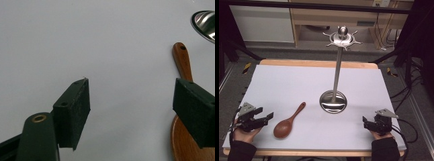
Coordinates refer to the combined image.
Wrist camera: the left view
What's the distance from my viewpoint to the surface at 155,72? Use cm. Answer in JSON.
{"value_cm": 21.1}
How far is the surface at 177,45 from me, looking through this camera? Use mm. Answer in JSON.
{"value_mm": 232}
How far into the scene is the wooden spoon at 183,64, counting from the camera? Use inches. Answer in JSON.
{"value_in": 8.3}
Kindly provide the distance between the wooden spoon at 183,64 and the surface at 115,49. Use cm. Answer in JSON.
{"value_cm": 10.7}
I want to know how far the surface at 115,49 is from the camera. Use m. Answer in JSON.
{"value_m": 0.237}
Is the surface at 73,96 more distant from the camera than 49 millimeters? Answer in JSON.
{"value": true}
